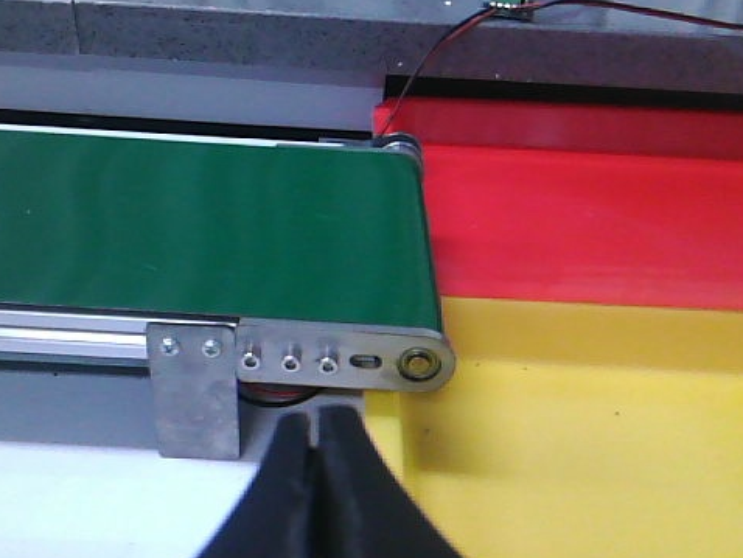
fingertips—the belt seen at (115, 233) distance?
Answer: About 239 millimetres
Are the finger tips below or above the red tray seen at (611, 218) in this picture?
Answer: Below
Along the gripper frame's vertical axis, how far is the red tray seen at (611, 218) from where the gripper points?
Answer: 72 millimetres down
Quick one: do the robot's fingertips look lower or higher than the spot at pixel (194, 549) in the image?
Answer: Higher
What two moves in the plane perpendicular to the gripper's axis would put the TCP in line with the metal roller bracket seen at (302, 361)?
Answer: 5 millimetres left / 64 millimetres down
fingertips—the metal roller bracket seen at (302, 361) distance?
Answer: About 168 millimetres
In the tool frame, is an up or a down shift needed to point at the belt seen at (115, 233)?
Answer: Down
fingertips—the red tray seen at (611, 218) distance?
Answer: About 415 millimetres
